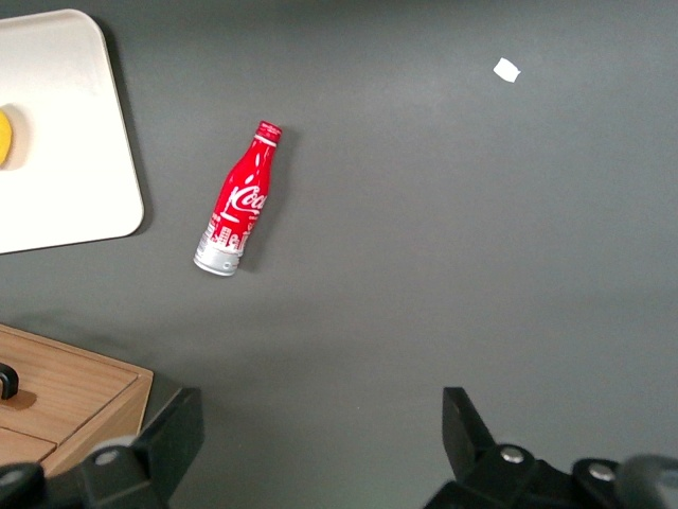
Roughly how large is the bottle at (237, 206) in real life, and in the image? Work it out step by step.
Actual span: about 18.5 cm
Endpoints: (211, 271), (272, 124)
Span in pixels = sqrt((272 - 211)^2 + (271 - 124)^2) = 159 px
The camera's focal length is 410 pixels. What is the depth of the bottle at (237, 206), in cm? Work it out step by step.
Depth = focal length * actual span / span in pixels = 410 * 18.5 / 159 = 47.7 cm
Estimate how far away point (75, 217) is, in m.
0.522
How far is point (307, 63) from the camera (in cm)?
48.5
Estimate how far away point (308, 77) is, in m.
0.488
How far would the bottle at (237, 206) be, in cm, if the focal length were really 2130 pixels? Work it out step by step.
Depth = focal length * actual span / span in pixels = 2130 * 18.5 / 159 = 247.8 cm
